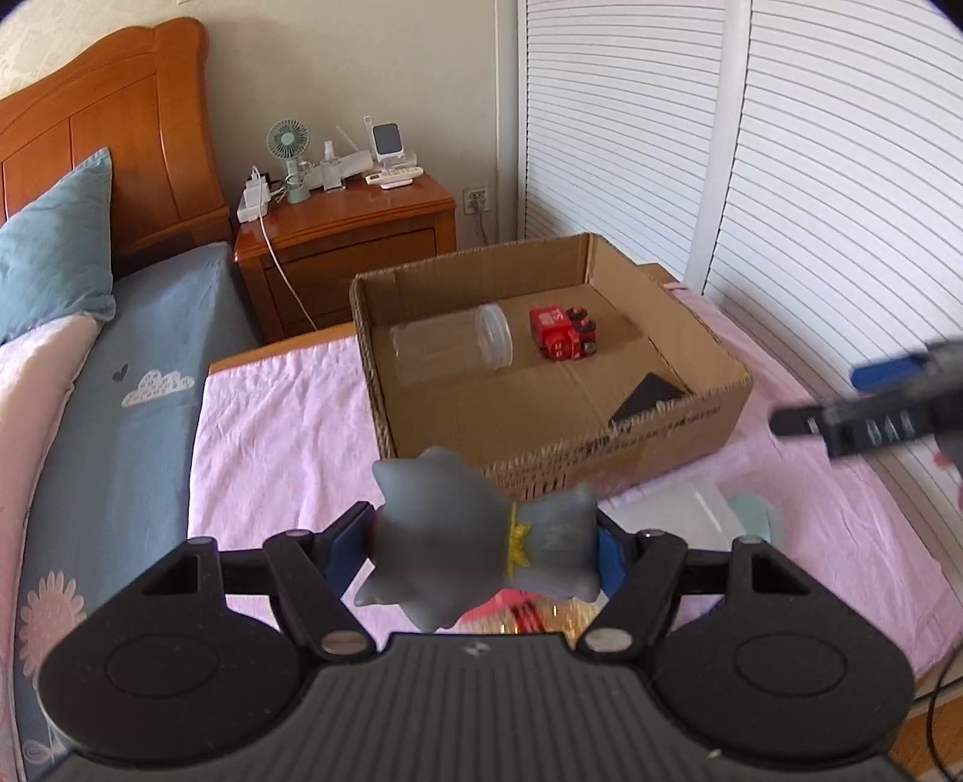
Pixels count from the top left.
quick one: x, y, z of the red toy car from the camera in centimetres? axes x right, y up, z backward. (7.2, 5.6, -36.1)
